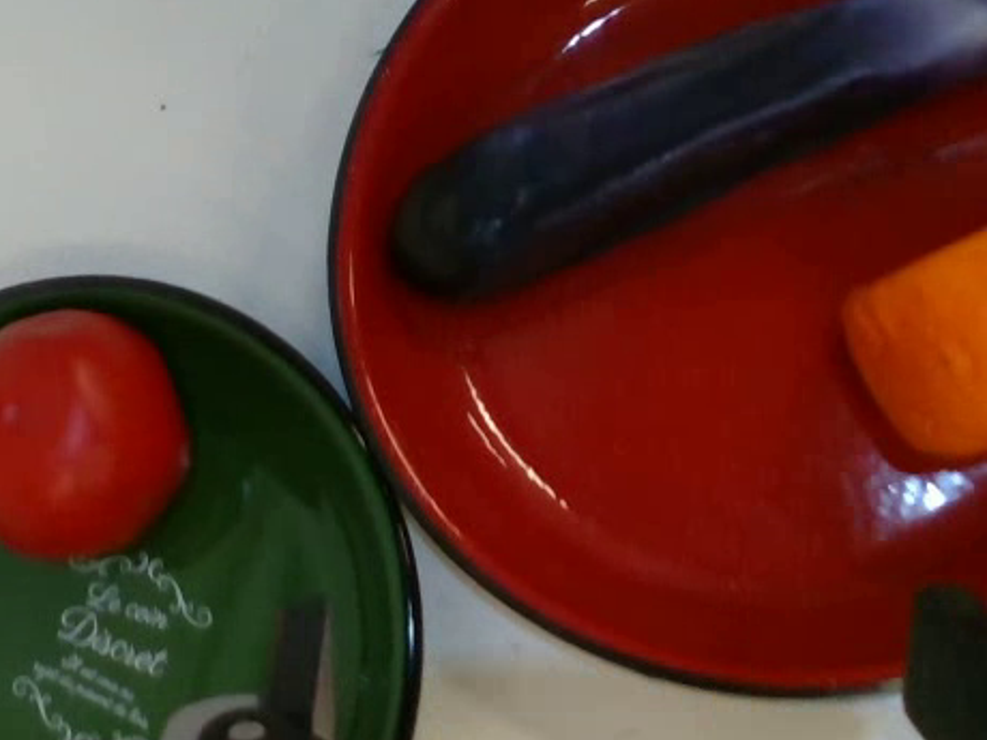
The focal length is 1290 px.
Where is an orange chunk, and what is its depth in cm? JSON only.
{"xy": [966, 329], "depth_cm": 30.5}
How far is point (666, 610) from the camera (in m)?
0.354
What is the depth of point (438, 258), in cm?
36.8
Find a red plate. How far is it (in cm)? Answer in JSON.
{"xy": [631, 466], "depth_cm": 37.7}
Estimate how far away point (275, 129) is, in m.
0.432
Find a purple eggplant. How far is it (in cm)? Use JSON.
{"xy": [696, 106], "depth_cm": 35.0}
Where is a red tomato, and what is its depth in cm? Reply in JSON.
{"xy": [69, 430], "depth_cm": 36.6}
